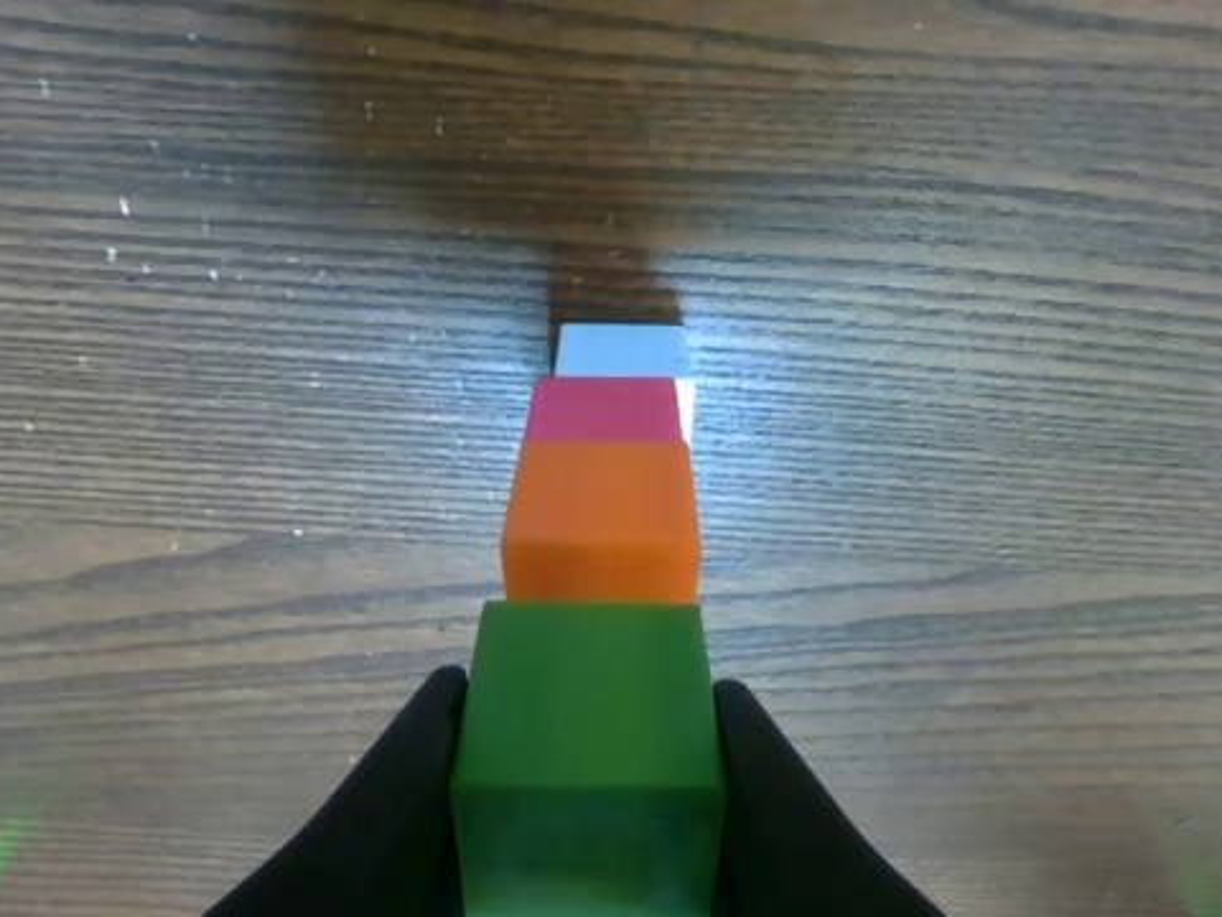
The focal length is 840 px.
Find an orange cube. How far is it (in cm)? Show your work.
Location: (602, 520)
Opposite edges: (507, 522), (696, 522)
Apparent span = 696 - 507 = 189 px
Actual span: about 2.5 cm
Depth = focal length * actual span / apparent span = 840 * 2.5 / 189 = 11.1 cm
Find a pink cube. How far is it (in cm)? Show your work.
Location: (609, 406)
Opposite edges: (530, 408), (678, 408)
Apparent span = 678 - 530 = 148 px
Actual span: about 2.4 cm
Depth = focal length * actual span / apparent span = 840 * 2.4 / 148 = 13.6 cm
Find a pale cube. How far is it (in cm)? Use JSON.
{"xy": [622, 350], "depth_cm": 16.6}
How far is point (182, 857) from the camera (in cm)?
27.5
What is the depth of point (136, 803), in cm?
26.1
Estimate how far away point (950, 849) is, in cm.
26.2
